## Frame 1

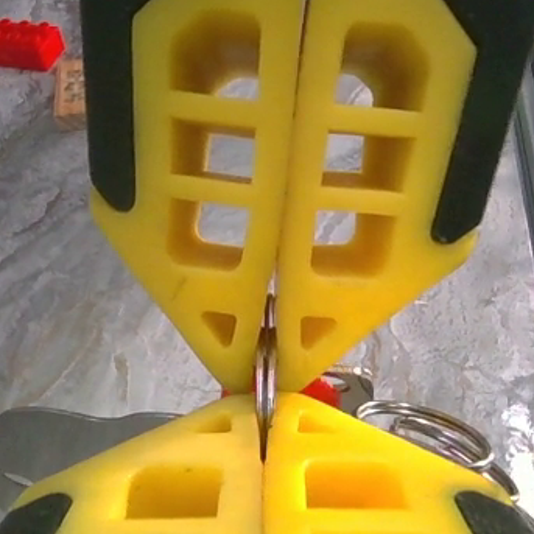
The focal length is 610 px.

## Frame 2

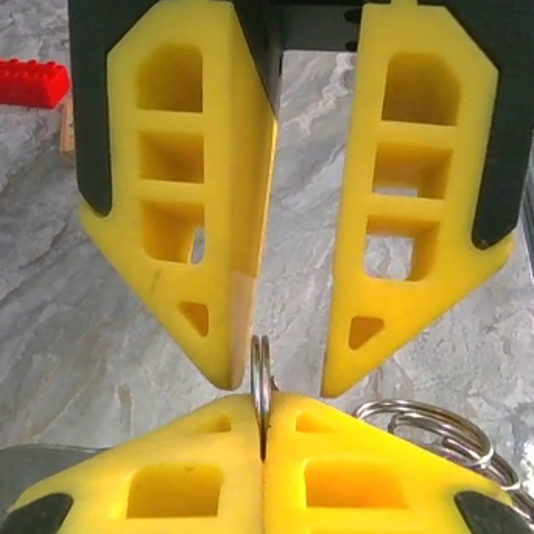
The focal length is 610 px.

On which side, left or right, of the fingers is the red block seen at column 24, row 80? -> Left.
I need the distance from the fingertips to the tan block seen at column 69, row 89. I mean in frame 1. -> 0.357 m.
